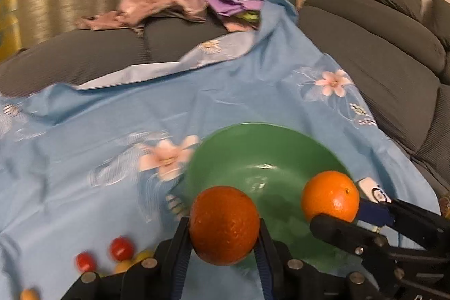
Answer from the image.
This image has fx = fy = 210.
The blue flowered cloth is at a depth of 0.283 m.
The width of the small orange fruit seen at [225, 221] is 0.034 m.
